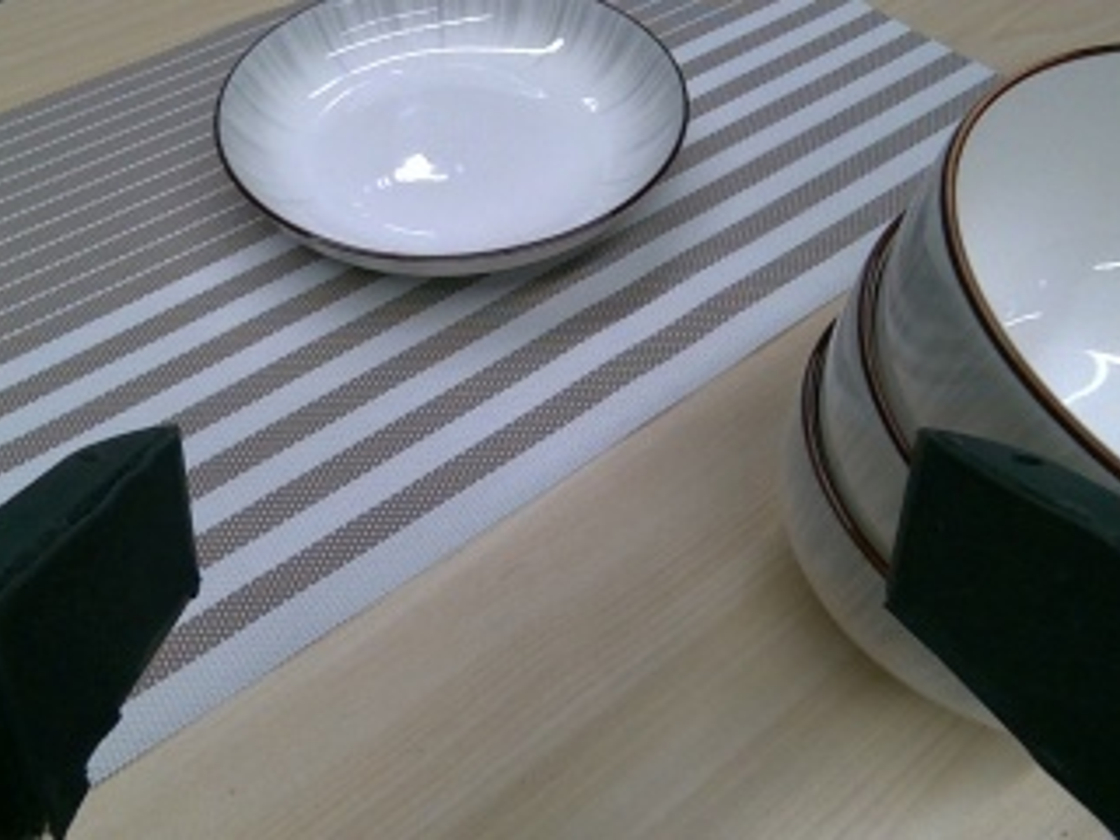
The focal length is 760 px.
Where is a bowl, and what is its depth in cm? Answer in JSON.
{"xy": [449, 131], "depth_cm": 32.1}
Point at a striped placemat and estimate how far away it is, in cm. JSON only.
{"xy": [386, 404], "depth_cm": 25.3}
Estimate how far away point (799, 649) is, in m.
0.206
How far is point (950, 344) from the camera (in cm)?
11.8
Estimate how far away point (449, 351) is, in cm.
26.4
